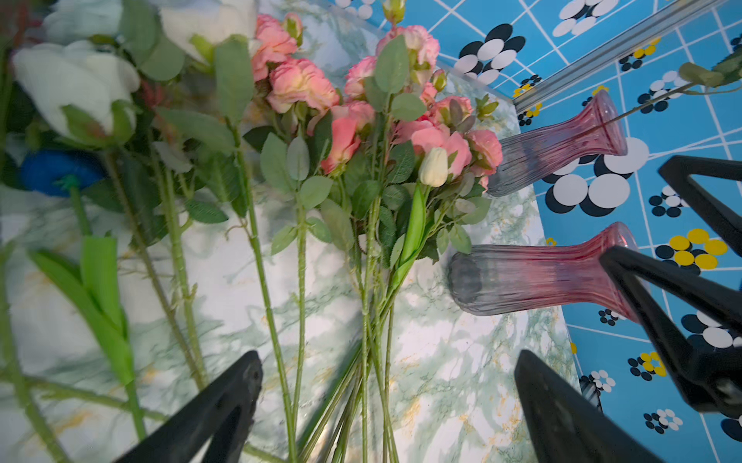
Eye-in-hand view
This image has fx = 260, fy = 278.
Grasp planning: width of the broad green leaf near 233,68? Approx. 3.0 centimeters
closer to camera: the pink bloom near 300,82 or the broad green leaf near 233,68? The broad green leaf
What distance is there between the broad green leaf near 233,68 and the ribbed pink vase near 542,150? Approx. 46.1 centimeters
